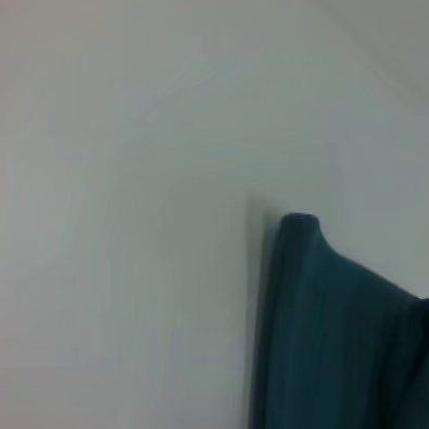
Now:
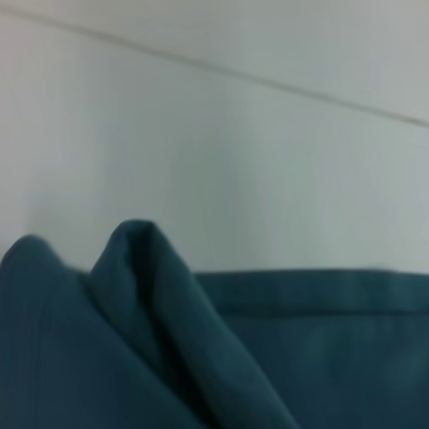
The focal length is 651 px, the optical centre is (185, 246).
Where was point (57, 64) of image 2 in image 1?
[376, 81]
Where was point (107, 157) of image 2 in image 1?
[407, 189]
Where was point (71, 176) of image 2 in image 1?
[374, 190]
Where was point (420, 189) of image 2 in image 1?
out of view
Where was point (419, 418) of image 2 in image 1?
out of view
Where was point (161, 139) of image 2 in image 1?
out of view
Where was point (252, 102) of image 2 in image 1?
out of view
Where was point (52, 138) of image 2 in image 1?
[363, 145]
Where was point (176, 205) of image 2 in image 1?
out of view
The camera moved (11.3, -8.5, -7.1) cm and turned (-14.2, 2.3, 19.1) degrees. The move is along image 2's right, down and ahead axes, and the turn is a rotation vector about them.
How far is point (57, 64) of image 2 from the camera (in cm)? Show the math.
In image 1: (376, 81)
Lens distortion: small
Corrected for the turn = (376, 81) rotated by (14.2, -2.3, -19.1) degrees = (269, -158)
Disparity in y = -158 - 64 = -222 px
Pixels from centre = -158 - 246 = -404 px
Depth = (focal length × move down - pixels from centre × move ahead) / disparity = (651 × (-8.5) - (-404) × (-7.1)) / (-222) = (-5533.5 - 2868.4) / (-222) = -8401.9 / (-222) = 37.8 cm
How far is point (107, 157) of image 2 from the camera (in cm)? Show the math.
In image 1: (407, 189)
Lens distortion: small
Corrected for the turn = (407, 189) rotated by (14.2, -2.3, -19.1) degrees = (332, -47)
Disparity in x = 332 - 107 = 225 px
Pixels from centre = 332 - 185 = 147 px
Depth = (focal length × move right - pixels from centre × move ahead) / disparity = (651 × 11.3 - 147 × (-7.1)) / 225 = (7356.3 - (-1043.7)) / 225 = 8400 / 225 = 37.3 cm
